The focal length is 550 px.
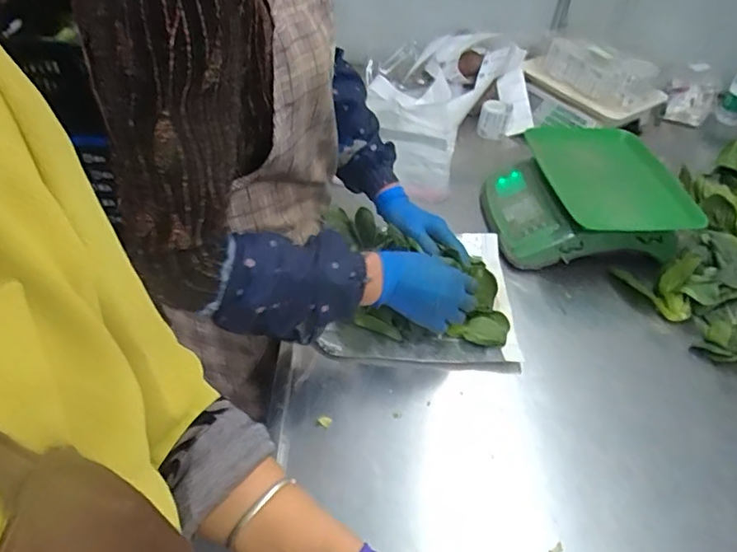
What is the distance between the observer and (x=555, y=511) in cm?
60.5

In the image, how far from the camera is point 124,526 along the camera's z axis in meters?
0.232

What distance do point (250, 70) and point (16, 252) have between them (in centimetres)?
35.0

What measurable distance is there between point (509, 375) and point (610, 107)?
70.7 cm

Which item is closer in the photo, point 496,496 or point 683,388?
point 496,496

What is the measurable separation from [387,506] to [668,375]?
44.6 cm

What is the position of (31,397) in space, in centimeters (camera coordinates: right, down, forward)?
(-12.3, 4.4, 20.0)

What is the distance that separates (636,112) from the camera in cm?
115.4

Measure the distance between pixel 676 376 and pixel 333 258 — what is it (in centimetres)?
52.2

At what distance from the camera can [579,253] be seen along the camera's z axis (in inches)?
34.29

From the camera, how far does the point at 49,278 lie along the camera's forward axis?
212 millimetres

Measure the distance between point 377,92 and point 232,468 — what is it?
101.3 centimetres

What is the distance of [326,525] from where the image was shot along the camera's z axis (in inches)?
14.74

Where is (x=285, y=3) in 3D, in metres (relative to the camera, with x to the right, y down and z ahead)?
(-0.078, -0.257, 0.516)

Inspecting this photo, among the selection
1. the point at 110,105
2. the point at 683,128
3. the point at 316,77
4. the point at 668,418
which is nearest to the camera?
the point at 110,105

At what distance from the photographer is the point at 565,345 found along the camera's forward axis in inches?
30.75

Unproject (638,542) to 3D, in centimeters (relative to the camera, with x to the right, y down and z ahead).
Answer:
(28.9, 28.5, 58.6)

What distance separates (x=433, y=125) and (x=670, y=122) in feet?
2.017

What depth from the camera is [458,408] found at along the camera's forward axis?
693 mm

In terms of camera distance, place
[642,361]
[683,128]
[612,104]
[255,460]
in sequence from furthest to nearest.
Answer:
1. [683,128]
2. [612,104]
3. [642,361]
4. [255,460]

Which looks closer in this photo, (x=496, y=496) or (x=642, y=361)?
(x=496, y=496)

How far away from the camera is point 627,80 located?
109.1cm

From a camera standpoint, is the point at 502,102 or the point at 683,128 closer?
the point at 502,102
